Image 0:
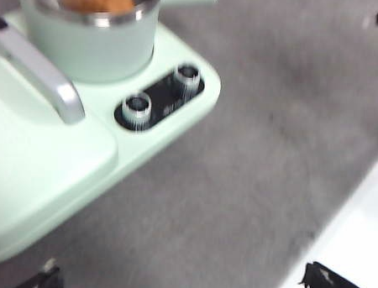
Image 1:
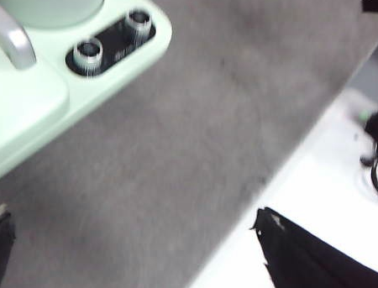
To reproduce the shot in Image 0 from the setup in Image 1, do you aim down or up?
up

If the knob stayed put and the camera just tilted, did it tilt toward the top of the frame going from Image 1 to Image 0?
yes

